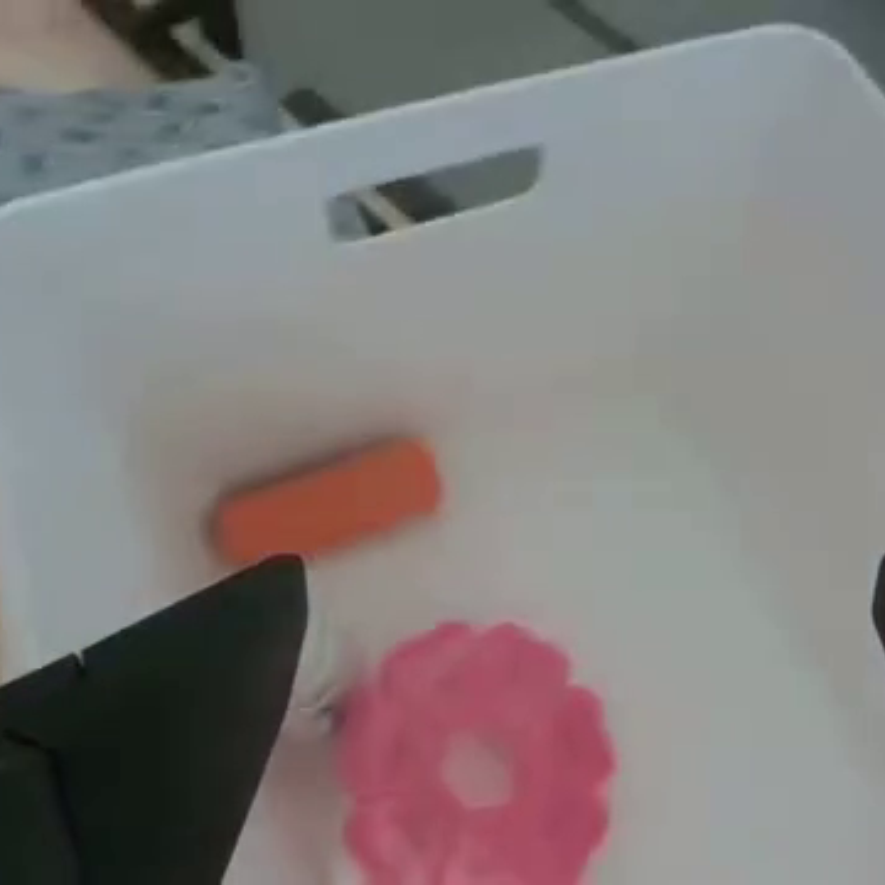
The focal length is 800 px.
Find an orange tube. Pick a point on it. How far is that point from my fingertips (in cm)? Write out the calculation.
Where the fingertips would meet: at (593, 583), depth ≈ 10.9 cm
Orange tube: at (323, 502), depth ≈ 36.8 cm
Forward = object depth − fingertip depth = 36.8 − 10.9 = 25.9 cm
Right of the fingertips ≈ -9.9 cm
Down from the fingertips ≈ 0.7 cm
Distance = √(forward² + right² + down²) = √(25.9² + (-9.9)² + 0.7²) = 27.7 cm
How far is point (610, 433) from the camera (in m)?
0.429
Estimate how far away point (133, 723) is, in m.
0.067
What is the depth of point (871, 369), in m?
0.353
